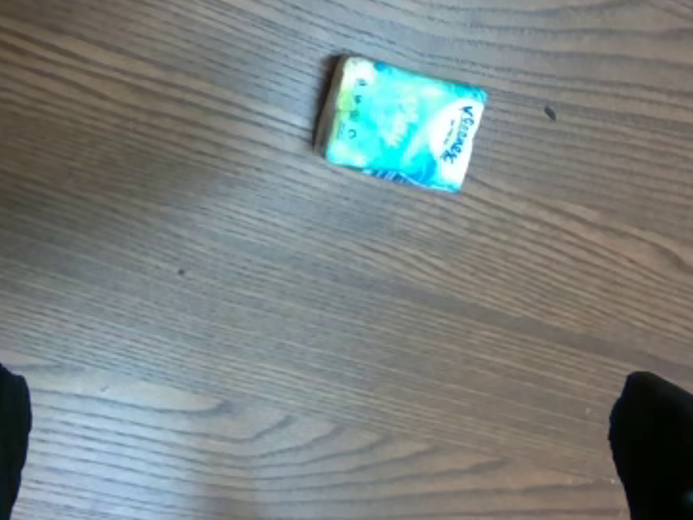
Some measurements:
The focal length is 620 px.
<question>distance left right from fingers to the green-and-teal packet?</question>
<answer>right 40 millimetres</answer>
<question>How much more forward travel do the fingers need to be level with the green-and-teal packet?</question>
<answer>211 millimetres</answer>
